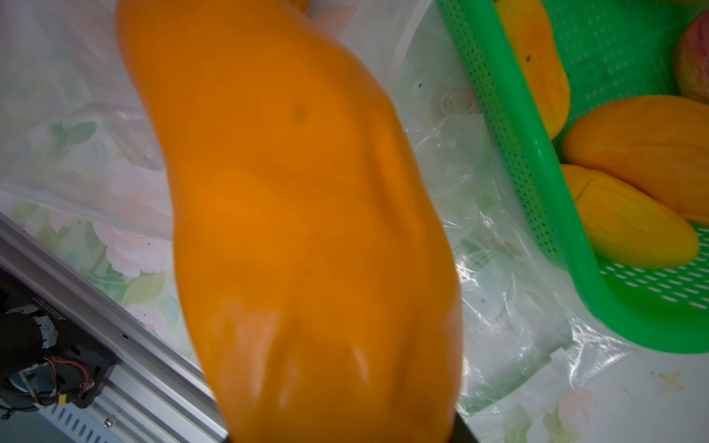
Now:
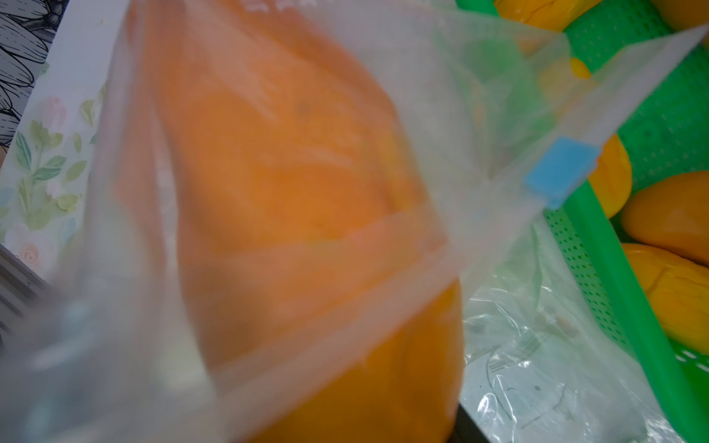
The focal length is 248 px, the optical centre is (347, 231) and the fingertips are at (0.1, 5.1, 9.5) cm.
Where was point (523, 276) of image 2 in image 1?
[479, 201]
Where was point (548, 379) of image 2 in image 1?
[493, 289]
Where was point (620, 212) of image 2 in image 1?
[561, 137]
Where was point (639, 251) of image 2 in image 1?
[572, 167]
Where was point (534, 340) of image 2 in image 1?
[484, 255]
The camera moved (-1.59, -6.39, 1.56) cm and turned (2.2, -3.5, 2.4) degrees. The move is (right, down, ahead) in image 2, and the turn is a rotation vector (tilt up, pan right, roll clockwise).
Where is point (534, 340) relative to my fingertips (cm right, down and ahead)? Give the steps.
Match in image 1: (484, 255)
Lens distortion: small, but non-square pixels can throw off triangulation
Estimated depth ≈ 22.4 cm
Right of the camera ≈ 16.9 cm
Down from the camera ≈ 9.1 cm
Offset = (right, down, depth) - fingertips = (16.9, 9.1, 22.4) - (0.1, 5.1, 9.5) = (16.8, 4.0, 12.9) cm
Would closing now pinch that exact spot? no
